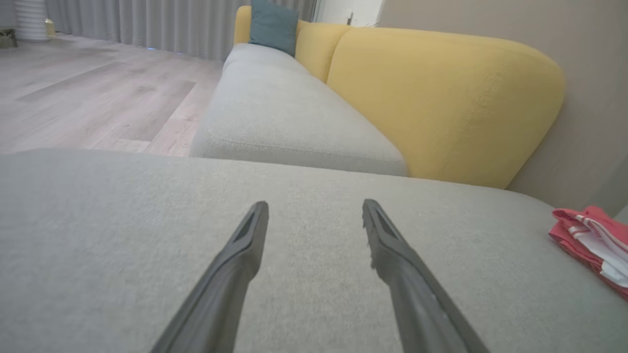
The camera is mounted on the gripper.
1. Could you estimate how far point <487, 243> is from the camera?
31.1 centimeters
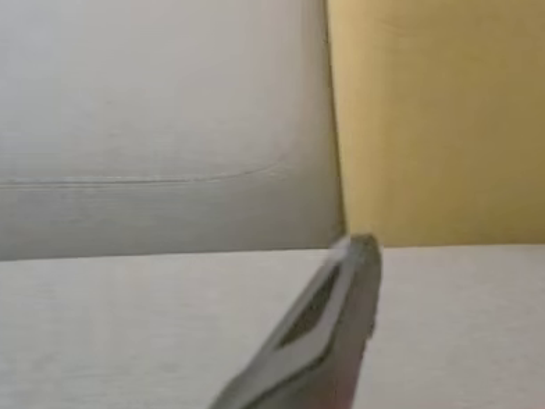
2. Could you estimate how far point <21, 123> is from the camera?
60.8 centimeters
